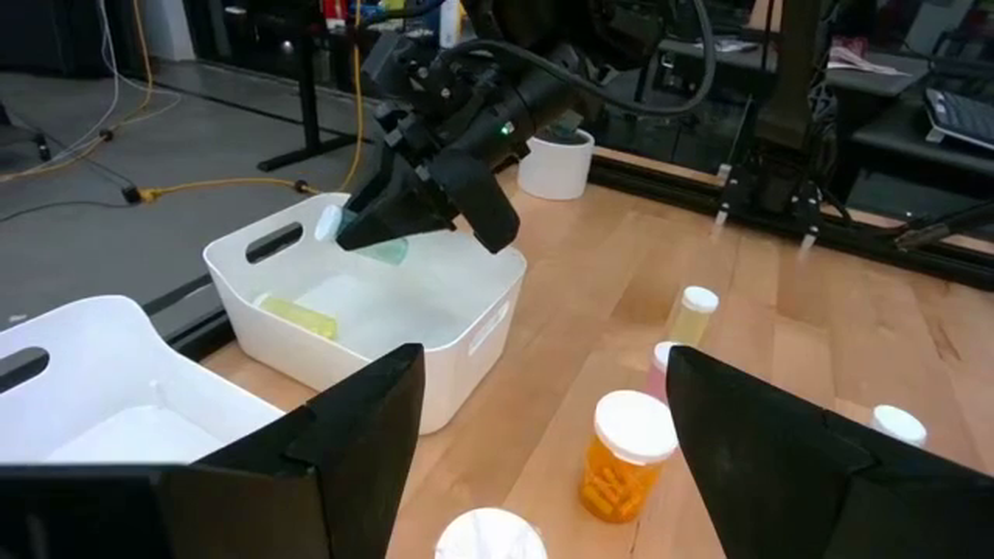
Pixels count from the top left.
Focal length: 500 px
distance from fingertips to the yellowish bottle located at (699, 303):
30 centimeters
